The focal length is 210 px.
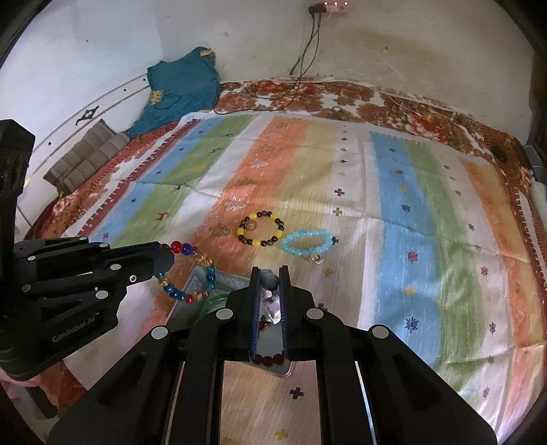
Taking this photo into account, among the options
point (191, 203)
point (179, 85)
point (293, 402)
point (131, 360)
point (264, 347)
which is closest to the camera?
point (131, 360)

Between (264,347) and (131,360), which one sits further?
(264,347)

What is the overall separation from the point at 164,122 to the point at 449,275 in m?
1.028

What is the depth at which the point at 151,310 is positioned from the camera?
9.98 inches

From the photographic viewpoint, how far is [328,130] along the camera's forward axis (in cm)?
56.4

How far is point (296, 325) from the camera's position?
0.243ft

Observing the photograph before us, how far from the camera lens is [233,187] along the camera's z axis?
423 millimetres

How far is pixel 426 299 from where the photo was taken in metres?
0.237

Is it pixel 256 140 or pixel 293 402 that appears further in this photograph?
pixel 256 140

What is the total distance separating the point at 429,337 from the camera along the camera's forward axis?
0.198 meters

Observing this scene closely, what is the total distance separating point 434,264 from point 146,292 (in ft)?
1.518

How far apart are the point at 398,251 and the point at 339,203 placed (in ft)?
0.444

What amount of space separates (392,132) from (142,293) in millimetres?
775

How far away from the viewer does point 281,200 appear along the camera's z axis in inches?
15.18

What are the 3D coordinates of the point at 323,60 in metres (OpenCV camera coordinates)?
(0.221, -0.719, 0.701)

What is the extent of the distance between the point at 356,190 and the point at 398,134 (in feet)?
1.221

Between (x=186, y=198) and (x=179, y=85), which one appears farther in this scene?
(x=179, y=85)

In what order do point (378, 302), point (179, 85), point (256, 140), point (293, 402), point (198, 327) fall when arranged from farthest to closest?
point (179, 85)
point (256, 140)
point (378, 302)
point (293, 402)
point (198, 327)

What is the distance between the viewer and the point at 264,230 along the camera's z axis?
349 millimetres

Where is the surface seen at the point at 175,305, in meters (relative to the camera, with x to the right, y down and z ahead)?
(-0.108, 0.091, 0.205)

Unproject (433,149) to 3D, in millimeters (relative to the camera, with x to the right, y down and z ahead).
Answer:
(513, -238, 496)

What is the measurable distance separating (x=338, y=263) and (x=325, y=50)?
0.894 m

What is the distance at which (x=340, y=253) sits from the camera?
30.5cm
